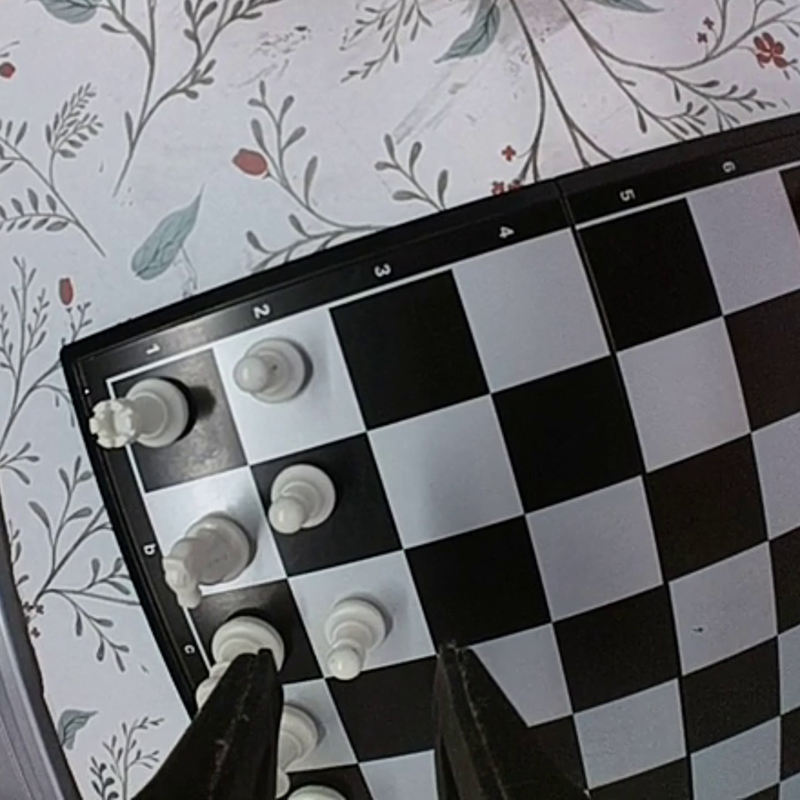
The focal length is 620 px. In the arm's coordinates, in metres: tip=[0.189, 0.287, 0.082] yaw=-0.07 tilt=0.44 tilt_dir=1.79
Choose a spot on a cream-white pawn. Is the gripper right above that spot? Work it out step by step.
Cream-white pawn: pixel (355, 622)
Going straight down, the gripper lands at: (382, 560)
Gap right in the picture ~ -0.007 m
Gap up in the picture ~ -0.016 m
Picture right, in the arm's axes = (cos(yaw), sin(yaw)) = (cos(-0.07), sin(-0.07)) = (0.998, -0.070)
Picture up, in the arm's axes = (-sin(yaw), cos(yaw)) = (0.070, 0.998)
Move = gap right * picture right + gap up * picture up = -0.007 * (0.998, -0.070) + (-0.016) * (0.070, 0.998) = (-0.008, -0.015) m
Goal = tip + move = (0.189, 0.287) + (-0.008, -0.015) = (0.181, 0.272) m
Distance to move = sqrt((-0.008)**2 + (-0.015)**2) = 0.017 m
Lined up (within 0.02 m)? 0.017 < 0.02, so yes
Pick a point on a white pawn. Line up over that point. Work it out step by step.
White pawn: pixel (302, 495)
Going straight down, the gripper lands at: (382, 560)
Gap right in the picture ~ -0.018 m
Gap up in the picture ~ 0.020 m
Picture right, in the arm's axes = (cos(yaw), sin(yaw)) = (cos(-0.07), sin(-0.07)) = (0.998, -0.070)
Picture up, in the arm's axes = (-sin(yaw), cos(yaw)) = (0.070, 0.998)
Move = gap right * picture right + gap up * picture up = -0.018 * (0.998, -0.070) + 0.020 * (0.070, 0.998) = (-0.017, 0.021) m
Goal = tip + move = (0.189, 0.287) + (-0.017, 0.021) = (0.172, 0.308) m
Distance to move = sqrt((-0.017)**2 + 0.021**2) = 0.027 m
Lined up before the move (within 0.02 m)? 0.027 >= 0.02, so no
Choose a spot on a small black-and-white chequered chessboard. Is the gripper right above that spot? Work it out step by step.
Small black-and-white chequered chessboard: pixel (582, 404)
Going straight down, the gripper lands at: (382, 560)
Gap right in the picture ~ 0.049 m
Gap up in the picture ~ 0.039 m
Picture right, in the arm's axes = (cos(yaw), sin(yaw)) = (cos(-0.07), sin(-0.07)) = (0.998, -0.070)
Picture up, in the arm's axes = (-sin(yaw), cos(yaw)) = (0.070, 0.998)
Move = gap right * picture right + gap up * picture up = 0.049 * (0.998, -0.070) + 0.039 * (0.070, 0.998) = (0.052, 0.035) m
Goal = tip + move = (0.189, 0.287) + (0.052, 0.035) = (0.241, 0.322) m
Distance to move = sqrt(0.052**2 + 0.035**2) = 0.063 m
Lined up (within 0.02 m)? 0.063 >= 0.02, so no
